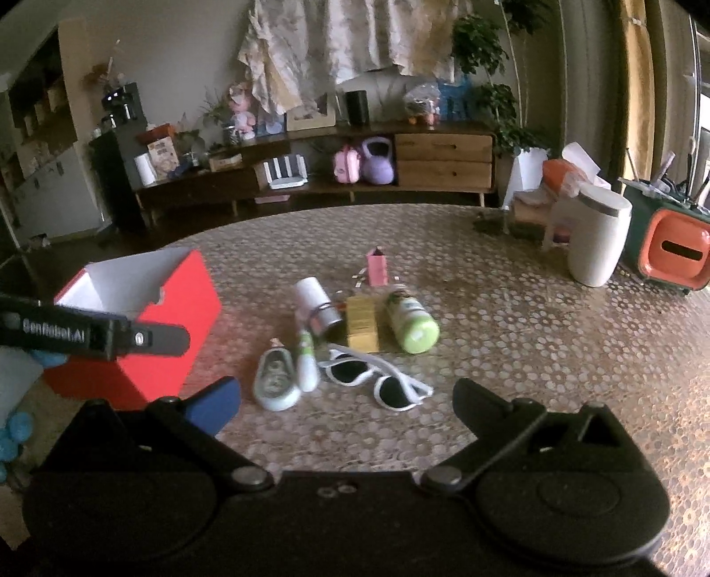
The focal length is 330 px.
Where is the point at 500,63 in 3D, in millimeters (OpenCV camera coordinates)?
(765, -1204, 1204)

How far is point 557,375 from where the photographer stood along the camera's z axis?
30.6 cm

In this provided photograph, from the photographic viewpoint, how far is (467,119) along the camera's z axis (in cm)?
160.4

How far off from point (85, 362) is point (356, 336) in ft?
1.00

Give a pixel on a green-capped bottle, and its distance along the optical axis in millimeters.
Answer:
(411, 319), 345 millimeters

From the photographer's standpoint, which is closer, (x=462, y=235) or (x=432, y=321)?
(x=432, y=321)

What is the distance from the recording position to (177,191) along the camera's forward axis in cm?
205.2

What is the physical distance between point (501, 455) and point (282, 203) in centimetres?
223.0

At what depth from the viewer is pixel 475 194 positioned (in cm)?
173.0

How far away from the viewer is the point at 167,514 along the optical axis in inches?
1.59

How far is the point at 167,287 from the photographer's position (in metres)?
0.35

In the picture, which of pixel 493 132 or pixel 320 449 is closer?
pixel 320 449

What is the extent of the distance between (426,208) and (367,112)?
141.4 cm

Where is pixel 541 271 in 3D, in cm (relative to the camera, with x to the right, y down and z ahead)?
(30.1, -5.0, 45.2)

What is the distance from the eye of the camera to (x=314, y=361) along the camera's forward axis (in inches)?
13.98

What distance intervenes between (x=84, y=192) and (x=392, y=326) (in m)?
3.36

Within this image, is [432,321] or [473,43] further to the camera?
[473,43]

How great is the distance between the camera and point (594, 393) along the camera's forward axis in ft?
0.91

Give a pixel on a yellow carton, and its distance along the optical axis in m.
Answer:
(362,321), 0.374 m
